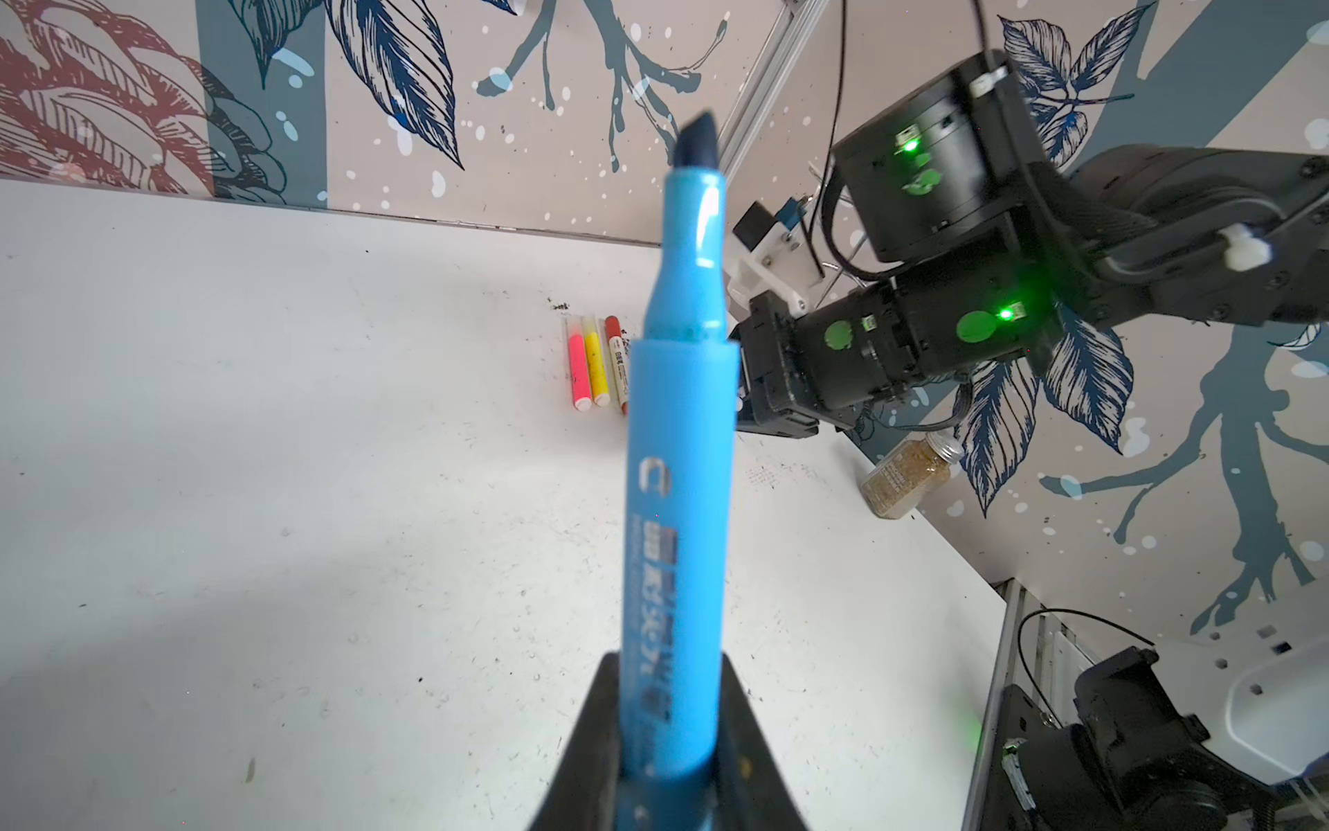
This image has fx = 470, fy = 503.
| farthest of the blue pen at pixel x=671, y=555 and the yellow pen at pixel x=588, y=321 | The yellow pen |
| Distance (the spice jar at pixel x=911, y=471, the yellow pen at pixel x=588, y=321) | 16 in |
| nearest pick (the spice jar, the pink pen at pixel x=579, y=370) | The pink pen |
